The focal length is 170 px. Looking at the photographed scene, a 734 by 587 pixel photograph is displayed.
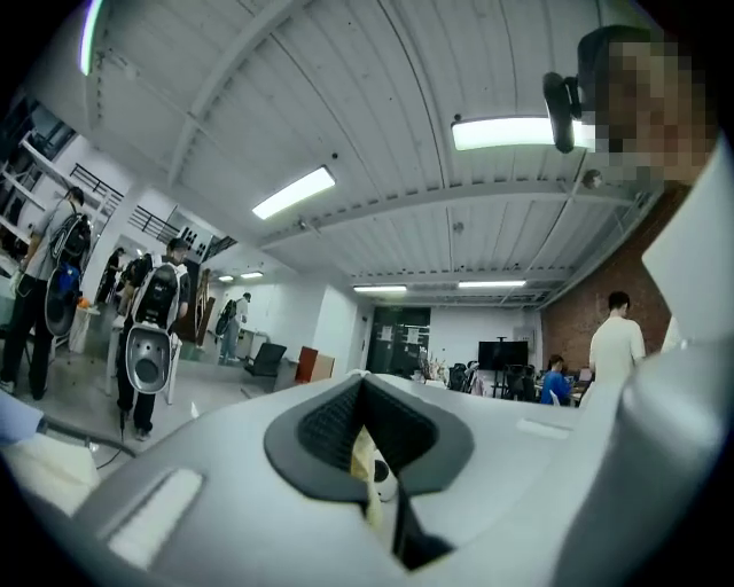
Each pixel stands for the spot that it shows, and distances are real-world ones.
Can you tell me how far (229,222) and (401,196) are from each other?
9.973 feet

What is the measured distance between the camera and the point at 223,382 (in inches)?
96.92

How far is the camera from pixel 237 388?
2.48 metres

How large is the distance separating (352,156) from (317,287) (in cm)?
285.1

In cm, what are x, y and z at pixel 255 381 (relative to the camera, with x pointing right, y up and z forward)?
(-217.9, -189.2, 301.4)

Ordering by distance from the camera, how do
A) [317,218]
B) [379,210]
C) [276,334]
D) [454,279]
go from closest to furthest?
1. [379,210]
2. [317,218]
3. [454,279]
4. [276,334]

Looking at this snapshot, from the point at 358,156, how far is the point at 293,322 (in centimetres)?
348.3

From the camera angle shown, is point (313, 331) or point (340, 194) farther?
point (313, 331)

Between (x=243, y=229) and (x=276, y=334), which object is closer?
(x=243, y=229)

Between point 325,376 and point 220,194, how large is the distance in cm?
385.4

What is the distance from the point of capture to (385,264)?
354.1 cm

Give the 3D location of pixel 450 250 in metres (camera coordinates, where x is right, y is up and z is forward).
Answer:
(1.469, 0.650, 2.626)

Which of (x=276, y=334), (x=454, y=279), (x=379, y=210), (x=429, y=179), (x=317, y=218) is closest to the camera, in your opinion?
(x=429, y=179)

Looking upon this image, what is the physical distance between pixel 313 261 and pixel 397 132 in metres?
3.21

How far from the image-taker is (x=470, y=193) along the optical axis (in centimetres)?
144.0

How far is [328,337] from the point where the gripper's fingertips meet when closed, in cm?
387.0

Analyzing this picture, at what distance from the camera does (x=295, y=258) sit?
3.92m

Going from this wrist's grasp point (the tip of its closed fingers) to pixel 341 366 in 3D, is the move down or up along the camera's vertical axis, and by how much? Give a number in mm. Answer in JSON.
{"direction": "down", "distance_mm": 1879}

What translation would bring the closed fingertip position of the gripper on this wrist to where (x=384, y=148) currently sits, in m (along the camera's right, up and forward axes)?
(0.217, 1.379, 1.237)

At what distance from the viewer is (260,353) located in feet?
8.22

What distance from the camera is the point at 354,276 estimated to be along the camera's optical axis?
4.43 m

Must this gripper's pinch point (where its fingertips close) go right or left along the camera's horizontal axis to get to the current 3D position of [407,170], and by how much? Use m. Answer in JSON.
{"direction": "right", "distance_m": 0.471}

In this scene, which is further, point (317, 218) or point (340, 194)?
point (317, 218)

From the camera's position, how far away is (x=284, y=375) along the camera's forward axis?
286.4 centimetres

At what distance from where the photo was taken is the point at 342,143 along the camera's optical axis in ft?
4.45

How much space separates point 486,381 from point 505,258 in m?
3.13

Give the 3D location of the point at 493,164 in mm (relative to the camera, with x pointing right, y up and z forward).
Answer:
(1261, 1193, 1185)
